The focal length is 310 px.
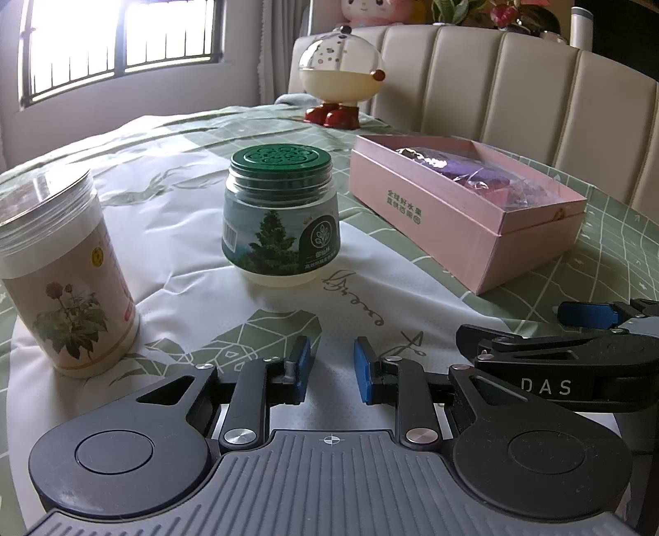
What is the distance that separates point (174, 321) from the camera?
164 millimetres

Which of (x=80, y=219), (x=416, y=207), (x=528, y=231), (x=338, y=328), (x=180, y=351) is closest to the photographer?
(x=80, y=219)

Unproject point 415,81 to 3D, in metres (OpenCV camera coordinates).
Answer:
(0.226, -0.503, 0.676)

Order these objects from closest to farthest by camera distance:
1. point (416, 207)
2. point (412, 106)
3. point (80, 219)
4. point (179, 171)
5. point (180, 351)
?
point (80, 219)
point (180, 351)
point (416, 207)
point (179, 171)
point (412, 106)

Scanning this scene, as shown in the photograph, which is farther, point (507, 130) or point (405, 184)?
point (507, 130)

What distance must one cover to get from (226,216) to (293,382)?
127mm

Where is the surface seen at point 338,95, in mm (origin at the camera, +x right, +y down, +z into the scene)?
(22, -440, 676)

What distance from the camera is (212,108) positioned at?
1677 millimetres

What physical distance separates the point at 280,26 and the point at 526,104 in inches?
66.35

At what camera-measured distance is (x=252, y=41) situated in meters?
1.55

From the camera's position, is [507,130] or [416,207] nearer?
[416,207]

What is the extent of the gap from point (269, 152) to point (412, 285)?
0.427ft

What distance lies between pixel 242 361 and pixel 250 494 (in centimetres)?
10.6

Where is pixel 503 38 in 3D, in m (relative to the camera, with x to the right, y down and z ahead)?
(0.385, -0.521, 0.451)

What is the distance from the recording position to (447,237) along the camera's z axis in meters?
0.22

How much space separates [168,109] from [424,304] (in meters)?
1.98

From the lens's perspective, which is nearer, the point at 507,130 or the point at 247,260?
the point at 247,260

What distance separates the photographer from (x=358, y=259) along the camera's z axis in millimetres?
226

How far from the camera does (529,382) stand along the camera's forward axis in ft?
0.32

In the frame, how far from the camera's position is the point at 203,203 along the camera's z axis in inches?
11.33

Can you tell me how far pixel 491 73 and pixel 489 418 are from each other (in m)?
0.73

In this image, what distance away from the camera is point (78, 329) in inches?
4.46

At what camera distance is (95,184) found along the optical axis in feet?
1.13
